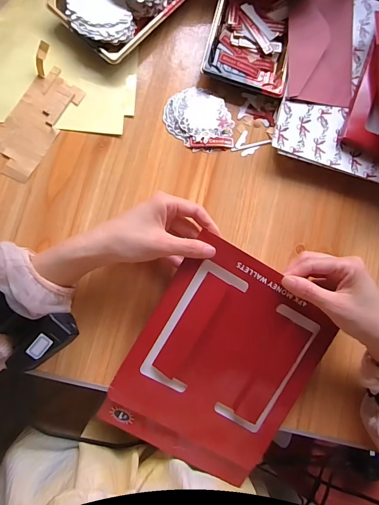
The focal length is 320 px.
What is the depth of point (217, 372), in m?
0.353
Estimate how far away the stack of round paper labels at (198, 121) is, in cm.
41.8
